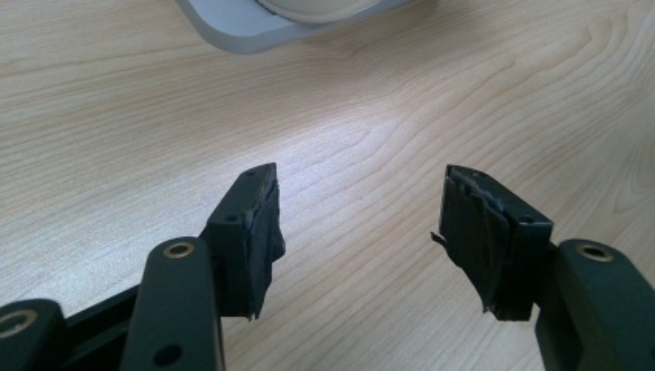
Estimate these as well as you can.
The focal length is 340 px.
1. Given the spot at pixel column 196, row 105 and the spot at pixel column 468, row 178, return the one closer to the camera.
The spot at pixel column 468, row 178.
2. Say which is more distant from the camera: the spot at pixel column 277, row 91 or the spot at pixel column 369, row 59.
The spot at pixel column 369, row 59.
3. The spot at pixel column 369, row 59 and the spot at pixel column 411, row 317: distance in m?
0.152 metres.
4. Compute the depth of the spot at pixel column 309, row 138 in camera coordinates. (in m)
0.173 metres.
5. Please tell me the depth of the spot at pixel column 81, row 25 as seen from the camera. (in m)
0.158 metres.
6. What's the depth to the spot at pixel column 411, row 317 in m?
0.152 metres.
